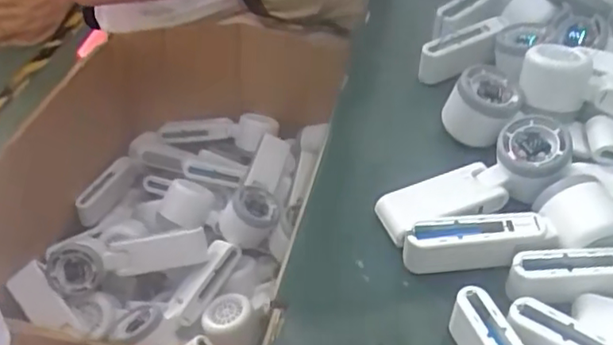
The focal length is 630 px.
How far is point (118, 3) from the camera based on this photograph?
0.860 meters

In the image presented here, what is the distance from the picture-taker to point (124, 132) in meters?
0.946

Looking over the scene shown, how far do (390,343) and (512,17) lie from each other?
1.281 feet

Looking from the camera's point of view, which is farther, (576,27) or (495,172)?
(576,27)

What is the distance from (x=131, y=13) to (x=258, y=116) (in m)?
0.229

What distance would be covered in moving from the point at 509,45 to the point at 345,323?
316 millimetres

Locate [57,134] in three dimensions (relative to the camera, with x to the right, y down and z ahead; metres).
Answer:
(-0.377, -0.058, 0.966)

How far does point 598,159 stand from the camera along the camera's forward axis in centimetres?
52.5

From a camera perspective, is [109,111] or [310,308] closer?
[310,308]

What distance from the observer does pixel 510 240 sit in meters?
0.453

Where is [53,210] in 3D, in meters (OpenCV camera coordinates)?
(-0.420, 0.063, 1.066)

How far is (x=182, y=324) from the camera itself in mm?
690

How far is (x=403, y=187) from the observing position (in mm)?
496

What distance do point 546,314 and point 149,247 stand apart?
1.470 ft

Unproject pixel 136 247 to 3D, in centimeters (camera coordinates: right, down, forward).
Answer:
(-18.9, 8.3, 71.3)

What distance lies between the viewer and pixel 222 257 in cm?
72.1

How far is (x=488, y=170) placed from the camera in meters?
0.506

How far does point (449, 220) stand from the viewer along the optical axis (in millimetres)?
467

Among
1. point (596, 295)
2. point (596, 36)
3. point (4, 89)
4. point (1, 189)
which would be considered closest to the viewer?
point (596, 295)

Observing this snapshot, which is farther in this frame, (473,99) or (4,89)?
(4,89)

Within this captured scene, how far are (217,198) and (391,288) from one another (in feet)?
1.284

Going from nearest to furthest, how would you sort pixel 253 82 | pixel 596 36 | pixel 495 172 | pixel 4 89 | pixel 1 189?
pixel 495 172 → pixel 596 36 → pixel 253 82 → pixel 1 189 → pixel 4 89

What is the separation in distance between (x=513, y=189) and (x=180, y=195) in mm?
413
